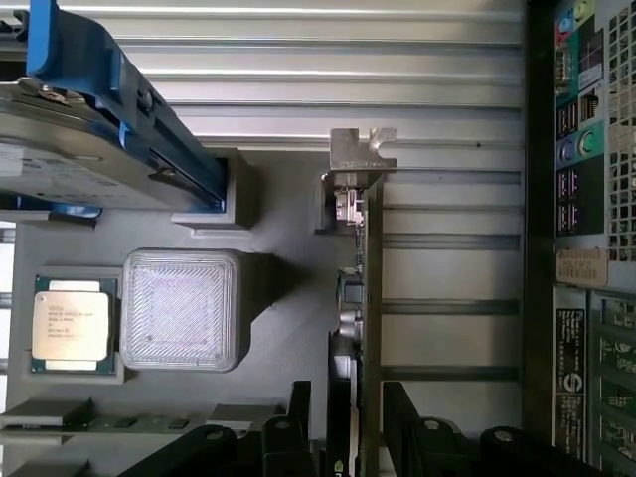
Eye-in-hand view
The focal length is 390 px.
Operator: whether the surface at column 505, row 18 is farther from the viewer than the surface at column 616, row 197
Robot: yes
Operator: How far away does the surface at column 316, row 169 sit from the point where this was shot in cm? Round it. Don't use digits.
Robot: twenty-three centimetres
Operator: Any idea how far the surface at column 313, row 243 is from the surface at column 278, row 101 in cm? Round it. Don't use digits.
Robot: nine centimetres
